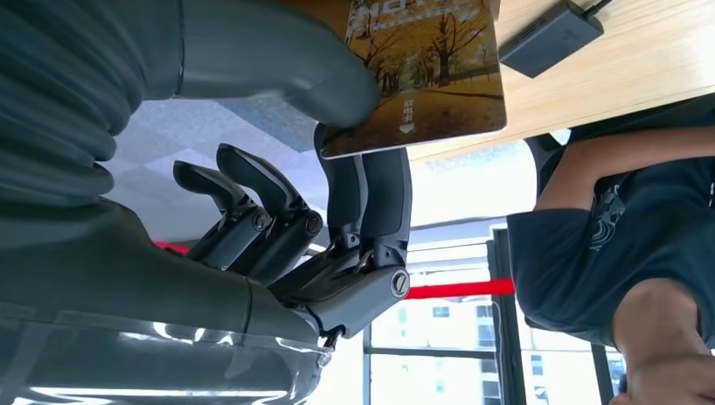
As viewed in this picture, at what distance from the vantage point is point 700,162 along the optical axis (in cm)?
64.0

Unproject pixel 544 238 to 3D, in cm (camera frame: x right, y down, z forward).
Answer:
(32.5, 6.2, 65.7)

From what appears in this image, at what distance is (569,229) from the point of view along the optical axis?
0.64m

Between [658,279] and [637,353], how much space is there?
0.390 ft

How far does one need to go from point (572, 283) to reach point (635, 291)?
3.38 inches

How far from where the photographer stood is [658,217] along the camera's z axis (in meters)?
0.61

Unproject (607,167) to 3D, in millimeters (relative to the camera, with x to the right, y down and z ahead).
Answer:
(435, -61, 655)

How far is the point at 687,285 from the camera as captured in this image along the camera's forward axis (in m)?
0.57

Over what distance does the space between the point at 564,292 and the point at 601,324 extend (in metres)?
0.07

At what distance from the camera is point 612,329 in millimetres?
603

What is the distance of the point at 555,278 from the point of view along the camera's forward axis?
637 millimetres

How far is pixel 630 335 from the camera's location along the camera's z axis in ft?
1.89

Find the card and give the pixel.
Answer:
(424, 69)

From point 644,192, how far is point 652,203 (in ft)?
0.07

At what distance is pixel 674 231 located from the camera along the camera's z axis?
0.59m
